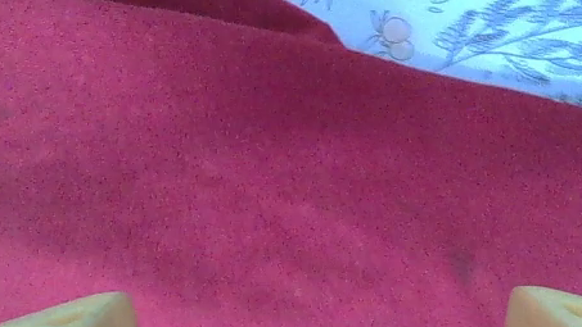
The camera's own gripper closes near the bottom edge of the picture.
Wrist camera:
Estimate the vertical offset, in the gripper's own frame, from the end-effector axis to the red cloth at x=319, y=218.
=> down 0.020 m
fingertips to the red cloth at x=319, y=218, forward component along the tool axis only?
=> 0.058 m
